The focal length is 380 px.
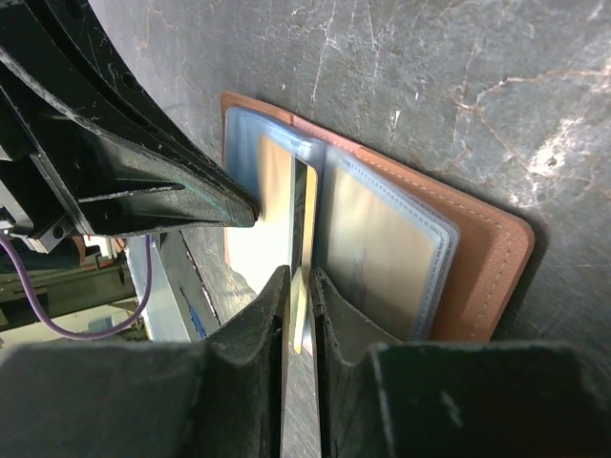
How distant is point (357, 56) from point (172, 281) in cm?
39.3

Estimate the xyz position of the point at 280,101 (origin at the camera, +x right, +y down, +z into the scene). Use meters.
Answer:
(-0.010, -0.055, 0.160)

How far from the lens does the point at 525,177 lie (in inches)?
3.11

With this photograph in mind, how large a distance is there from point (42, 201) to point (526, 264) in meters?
0.191

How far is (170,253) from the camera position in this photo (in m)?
0.424

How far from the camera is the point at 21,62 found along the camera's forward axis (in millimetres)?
128

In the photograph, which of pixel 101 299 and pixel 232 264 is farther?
pixel 101 299

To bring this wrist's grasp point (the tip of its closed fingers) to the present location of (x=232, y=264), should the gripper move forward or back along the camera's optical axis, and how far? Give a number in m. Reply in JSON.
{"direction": "forward", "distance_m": 0.079}

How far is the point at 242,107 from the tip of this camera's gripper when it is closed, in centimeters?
8.6

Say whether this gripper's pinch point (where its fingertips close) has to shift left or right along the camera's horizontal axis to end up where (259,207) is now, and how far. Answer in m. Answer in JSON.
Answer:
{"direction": "left", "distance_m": 0.019}

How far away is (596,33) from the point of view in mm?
64

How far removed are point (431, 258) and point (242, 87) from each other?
13.9 cm

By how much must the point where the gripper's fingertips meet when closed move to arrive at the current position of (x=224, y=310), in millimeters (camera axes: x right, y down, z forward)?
(-61, 46, 147)

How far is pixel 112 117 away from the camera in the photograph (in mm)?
151

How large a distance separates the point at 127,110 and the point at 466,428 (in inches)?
6.76

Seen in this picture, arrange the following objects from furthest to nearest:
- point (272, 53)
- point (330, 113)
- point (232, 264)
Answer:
point (232, 264) > point (272, 53) > point (330, 113)

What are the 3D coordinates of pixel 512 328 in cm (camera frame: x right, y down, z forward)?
(5.0, 2.3, 8.8)

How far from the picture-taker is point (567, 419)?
0.099 ft

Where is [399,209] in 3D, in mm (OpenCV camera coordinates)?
(27, -6, 105)

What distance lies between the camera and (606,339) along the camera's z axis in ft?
0.236

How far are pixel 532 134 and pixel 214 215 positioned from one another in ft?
0.450

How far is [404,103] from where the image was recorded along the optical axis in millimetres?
103

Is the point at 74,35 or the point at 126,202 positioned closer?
the point at 74,35

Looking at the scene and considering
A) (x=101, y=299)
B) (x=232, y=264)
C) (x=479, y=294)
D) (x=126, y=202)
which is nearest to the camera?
(x=479, y=294)

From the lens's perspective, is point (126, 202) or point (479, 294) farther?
point (126, 202)

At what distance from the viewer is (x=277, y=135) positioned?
14.9 cm

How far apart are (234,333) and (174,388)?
5.2 cm
